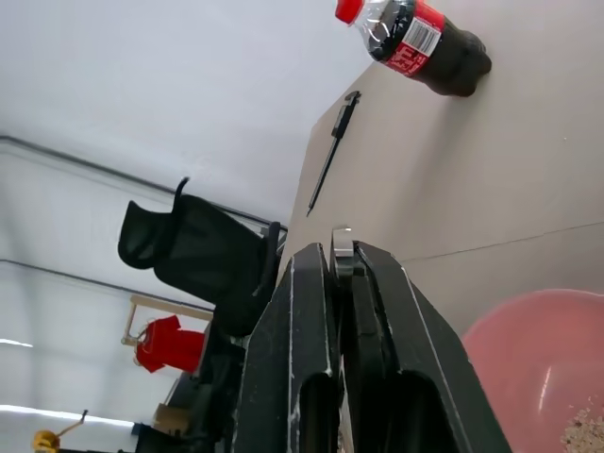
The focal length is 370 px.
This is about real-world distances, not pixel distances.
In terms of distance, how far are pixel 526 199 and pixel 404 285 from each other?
0.803ft

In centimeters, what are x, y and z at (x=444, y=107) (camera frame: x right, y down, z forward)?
(15.8, -12.8, 40.0)

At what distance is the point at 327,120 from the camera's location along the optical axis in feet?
2.557

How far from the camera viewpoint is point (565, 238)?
232 millimetres

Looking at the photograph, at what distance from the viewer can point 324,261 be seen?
0.082 metres

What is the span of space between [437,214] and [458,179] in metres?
0.038

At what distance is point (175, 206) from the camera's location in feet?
3.721

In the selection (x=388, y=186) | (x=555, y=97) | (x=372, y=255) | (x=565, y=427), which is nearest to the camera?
(x=372, y=255)

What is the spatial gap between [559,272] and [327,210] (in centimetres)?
42.1

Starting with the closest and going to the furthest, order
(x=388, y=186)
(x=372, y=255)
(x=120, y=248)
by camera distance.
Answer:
(x=372, y=255)
(x=388, y=186)
(x=120, y=248)

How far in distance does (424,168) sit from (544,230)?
0.556ft

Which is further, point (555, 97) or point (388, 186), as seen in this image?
point (388, 186)

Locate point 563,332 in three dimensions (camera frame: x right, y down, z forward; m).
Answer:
(0.136, 0.055, 0.189)

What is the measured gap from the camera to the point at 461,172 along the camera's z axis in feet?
1.131

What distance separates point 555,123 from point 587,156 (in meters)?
0.042

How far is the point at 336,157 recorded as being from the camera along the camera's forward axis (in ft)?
2.205

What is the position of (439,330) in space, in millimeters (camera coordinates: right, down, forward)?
(24, 18, 64)

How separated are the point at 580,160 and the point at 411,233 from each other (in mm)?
169

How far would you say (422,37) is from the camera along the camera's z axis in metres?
0.316

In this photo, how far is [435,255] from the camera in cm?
34.3

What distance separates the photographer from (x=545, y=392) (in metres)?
0.205

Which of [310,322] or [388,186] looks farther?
[388,186]

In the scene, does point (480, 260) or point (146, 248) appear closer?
point (480, 260)
